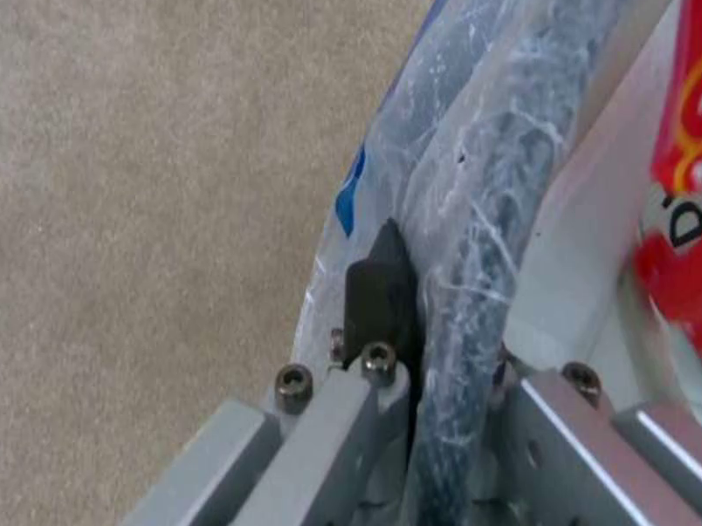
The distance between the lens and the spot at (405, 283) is 111 mm.
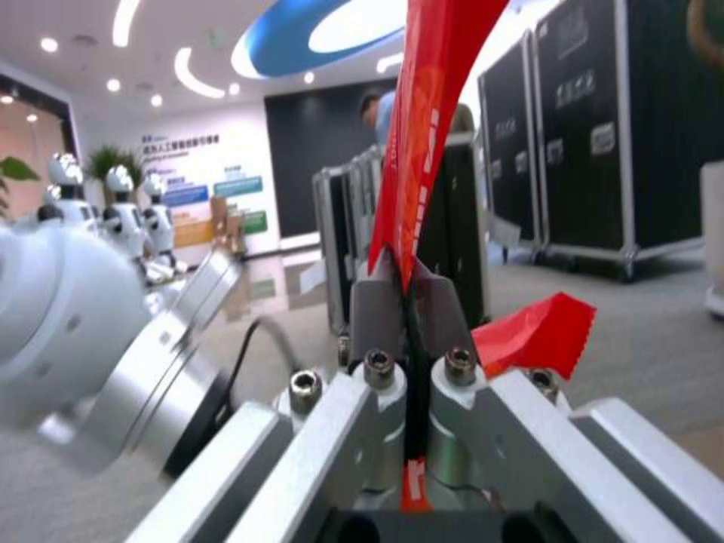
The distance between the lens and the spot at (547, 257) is 2851 mm.
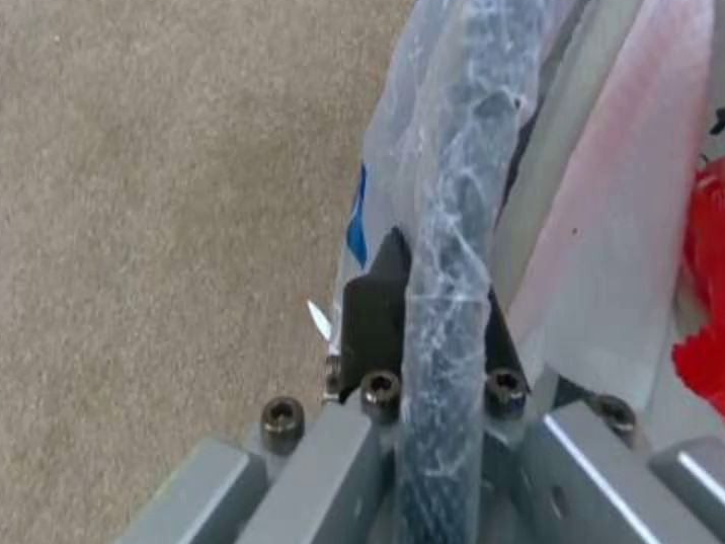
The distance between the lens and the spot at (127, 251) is 361 mm.
